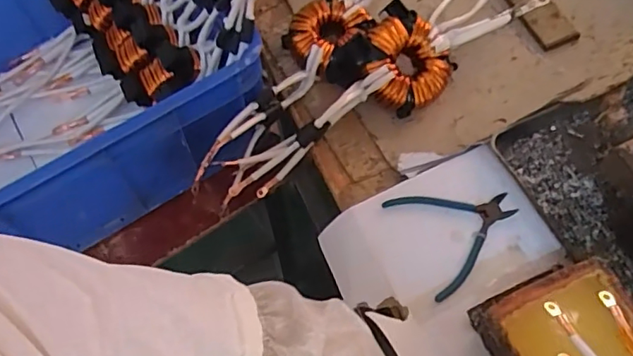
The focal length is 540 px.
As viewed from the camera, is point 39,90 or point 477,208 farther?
point 39,90

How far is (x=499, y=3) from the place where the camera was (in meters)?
0.80

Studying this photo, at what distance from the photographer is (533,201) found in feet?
2.07

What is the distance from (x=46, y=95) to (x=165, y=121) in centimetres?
34.9

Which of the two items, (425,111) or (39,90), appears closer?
(425,111)

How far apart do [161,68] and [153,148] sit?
118mm

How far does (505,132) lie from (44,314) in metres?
0.58

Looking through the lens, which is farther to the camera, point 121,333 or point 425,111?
point 425,111

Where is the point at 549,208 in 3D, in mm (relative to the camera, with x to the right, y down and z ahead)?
(267, 34, 631)

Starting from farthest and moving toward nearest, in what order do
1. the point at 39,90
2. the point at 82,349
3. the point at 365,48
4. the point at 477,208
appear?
the point at 39,90, the point at 365,48, the point at 477,208, the point at 82,349

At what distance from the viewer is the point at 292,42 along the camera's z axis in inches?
29.12

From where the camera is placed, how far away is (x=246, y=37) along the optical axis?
67.4cm

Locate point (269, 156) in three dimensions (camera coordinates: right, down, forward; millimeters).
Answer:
(-61, -28, 687)

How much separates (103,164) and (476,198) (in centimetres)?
44.4

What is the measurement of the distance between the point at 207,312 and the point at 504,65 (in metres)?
0.62

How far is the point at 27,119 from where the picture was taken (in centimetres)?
84.1

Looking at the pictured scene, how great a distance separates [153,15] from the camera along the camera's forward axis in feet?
2.54

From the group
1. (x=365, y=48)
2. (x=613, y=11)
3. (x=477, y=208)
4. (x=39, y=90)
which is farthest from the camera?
(x=39, y=90)

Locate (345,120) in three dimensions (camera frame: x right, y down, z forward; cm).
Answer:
(3.8, -7.7, 72.1)

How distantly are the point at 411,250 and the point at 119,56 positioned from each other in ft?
1.60

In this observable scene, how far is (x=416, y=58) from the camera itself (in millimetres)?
711

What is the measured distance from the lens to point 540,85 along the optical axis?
71.5 centimetres

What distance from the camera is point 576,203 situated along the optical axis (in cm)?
63.5
